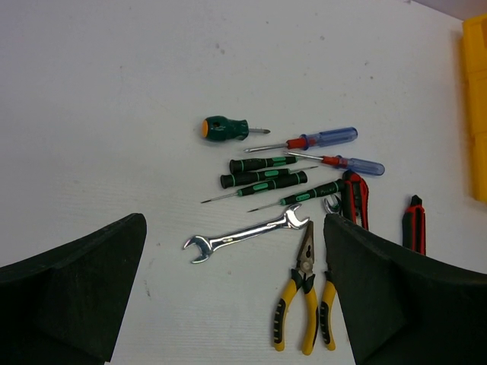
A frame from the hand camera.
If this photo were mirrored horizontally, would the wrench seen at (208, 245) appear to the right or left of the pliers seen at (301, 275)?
right
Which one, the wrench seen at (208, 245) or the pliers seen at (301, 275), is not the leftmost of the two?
the pliers
